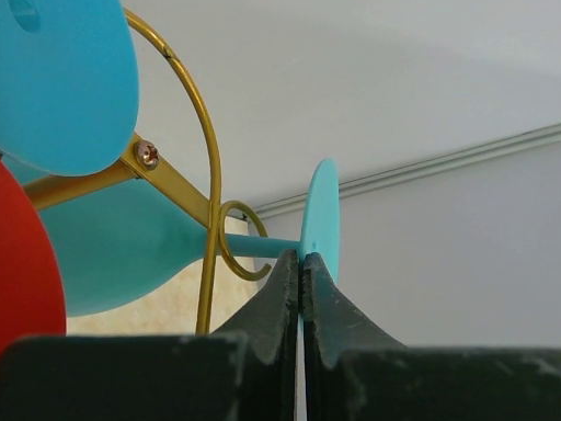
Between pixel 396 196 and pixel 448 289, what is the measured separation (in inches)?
9.17

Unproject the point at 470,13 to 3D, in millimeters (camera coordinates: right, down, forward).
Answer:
(207, -215, 452)

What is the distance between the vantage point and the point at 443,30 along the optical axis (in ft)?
1.553

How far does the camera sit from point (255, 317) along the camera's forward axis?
0.089m

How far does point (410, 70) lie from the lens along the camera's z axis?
550 mm

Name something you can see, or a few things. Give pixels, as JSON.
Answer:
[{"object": "rack hook", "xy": [231, 257]}, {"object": "blue wine glass", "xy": [320, 216]}]

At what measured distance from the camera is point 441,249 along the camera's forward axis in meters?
0.916

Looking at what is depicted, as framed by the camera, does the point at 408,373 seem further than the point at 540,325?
No

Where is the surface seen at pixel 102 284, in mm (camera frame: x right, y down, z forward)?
(-72, 30, 176)

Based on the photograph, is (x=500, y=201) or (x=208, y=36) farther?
(x=500, y=201)

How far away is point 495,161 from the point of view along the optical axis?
905 millimetres

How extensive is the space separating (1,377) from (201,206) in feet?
0.440

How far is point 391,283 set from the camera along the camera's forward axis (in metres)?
0.941

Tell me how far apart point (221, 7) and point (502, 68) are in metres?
0.420

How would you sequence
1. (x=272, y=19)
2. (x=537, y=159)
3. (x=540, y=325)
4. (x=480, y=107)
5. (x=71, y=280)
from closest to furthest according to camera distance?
(x=71, y=280) < (x=272, y=19) < (x=480, y=107) < (x=540, y=325) < (x=537, y=159)

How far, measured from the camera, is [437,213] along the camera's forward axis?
3.050 ft

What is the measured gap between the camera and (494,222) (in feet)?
2.905

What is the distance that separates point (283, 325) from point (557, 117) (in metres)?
0.943
